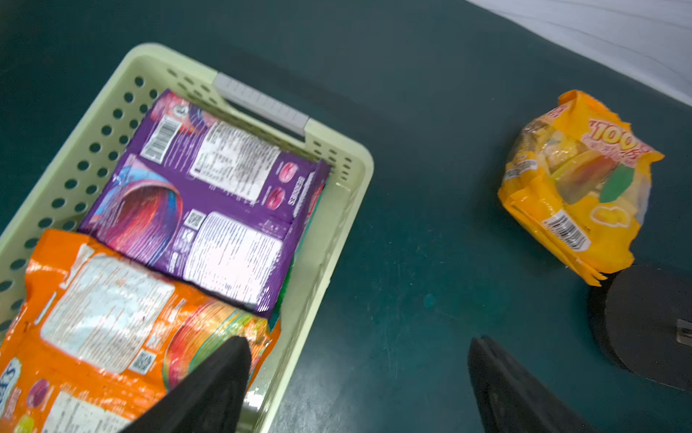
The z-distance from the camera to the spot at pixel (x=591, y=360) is 29 cm.
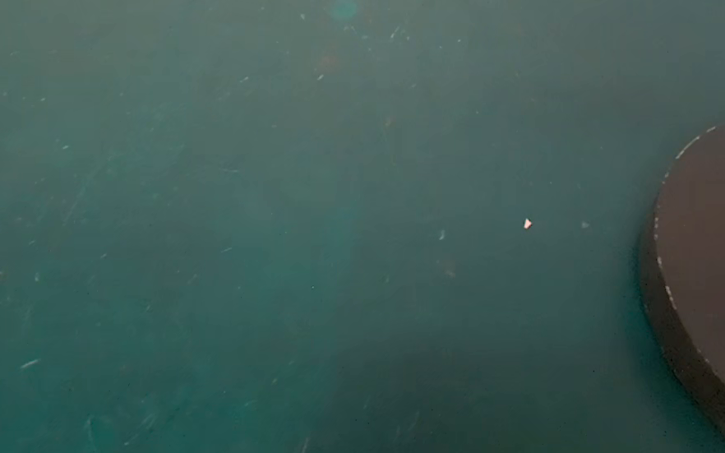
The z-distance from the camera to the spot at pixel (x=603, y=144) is 21 cm.
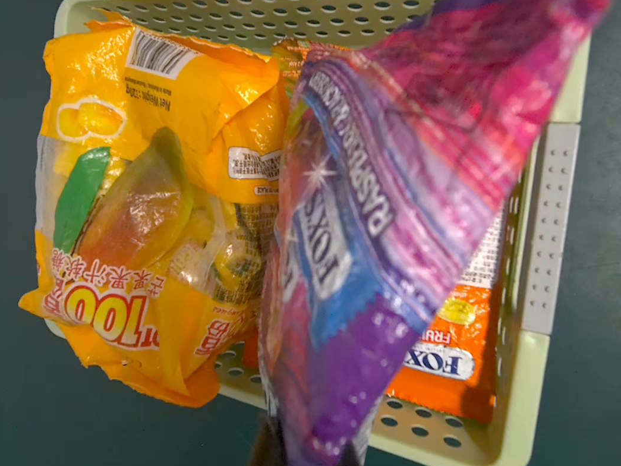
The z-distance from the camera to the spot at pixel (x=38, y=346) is 39 cm.
